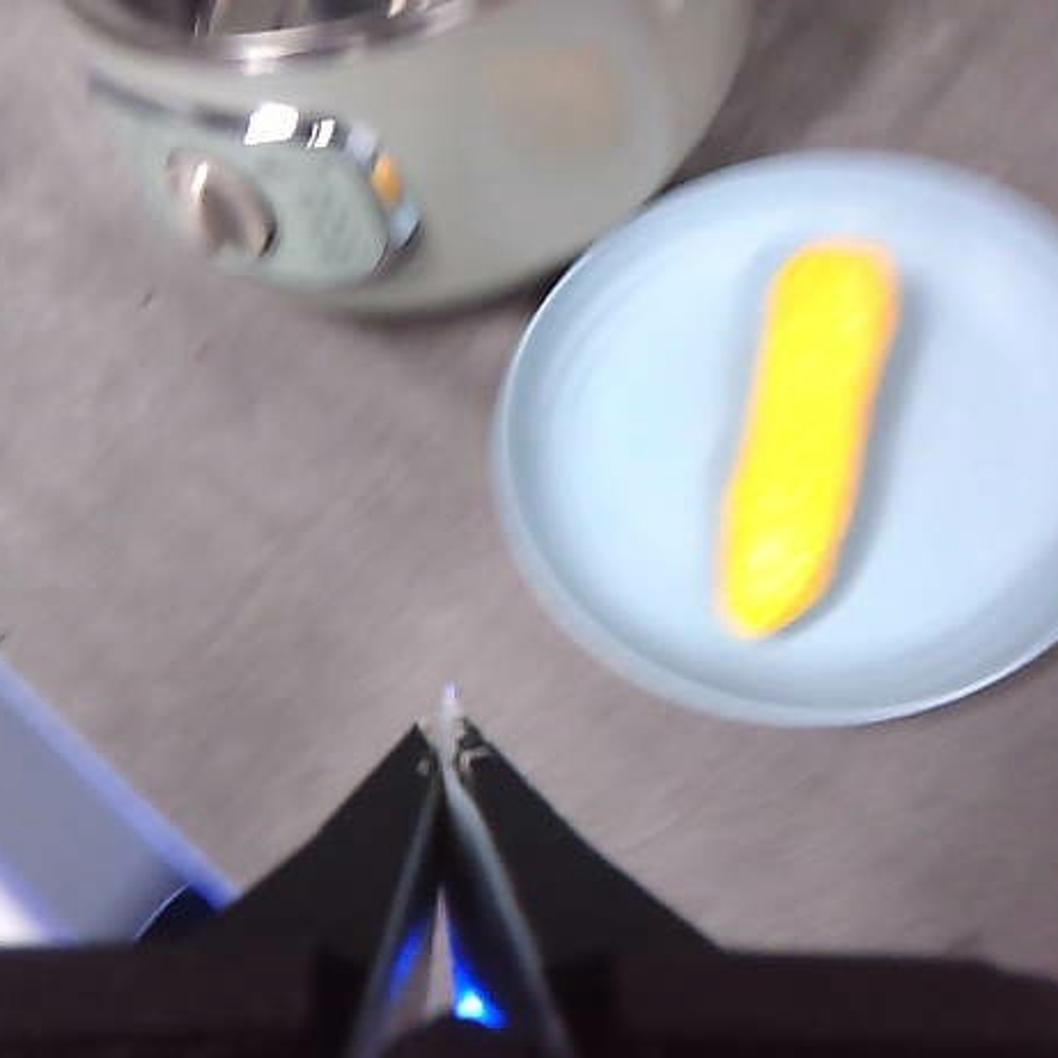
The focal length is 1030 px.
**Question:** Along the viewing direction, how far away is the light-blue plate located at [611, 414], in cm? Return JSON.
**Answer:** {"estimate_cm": 37.4}

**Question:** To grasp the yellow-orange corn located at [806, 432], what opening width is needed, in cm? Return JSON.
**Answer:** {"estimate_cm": 3.8}

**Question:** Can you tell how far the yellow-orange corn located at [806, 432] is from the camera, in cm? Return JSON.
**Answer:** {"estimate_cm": 32.3}

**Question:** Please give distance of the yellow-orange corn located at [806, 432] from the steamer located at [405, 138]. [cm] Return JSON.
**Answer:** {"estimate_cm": 15.2}

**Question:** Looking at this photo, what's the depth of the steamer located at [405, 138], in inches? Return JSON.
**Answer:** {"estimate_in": 12.3}

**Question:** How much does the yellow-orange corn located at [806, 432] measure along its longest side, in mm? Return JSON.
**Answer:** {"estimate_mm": 131}

